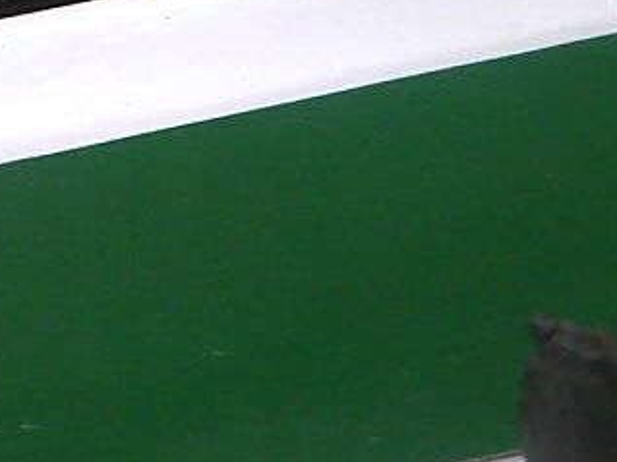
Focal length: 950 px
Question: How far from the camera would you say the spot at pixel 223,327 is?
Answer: 30.7 cm

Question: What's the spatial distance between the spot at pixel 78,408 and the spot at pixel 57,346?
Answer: 2.4 cm

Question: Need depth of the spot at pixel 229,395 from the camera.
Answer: 29.3 cm

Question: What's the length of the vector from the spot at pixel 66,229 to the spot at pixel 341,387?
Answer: 11.5 cm

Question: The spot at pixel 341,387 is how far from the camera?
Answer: 29.3 cm

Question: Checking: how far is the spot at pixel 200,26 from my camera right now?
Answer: 48.8 cm

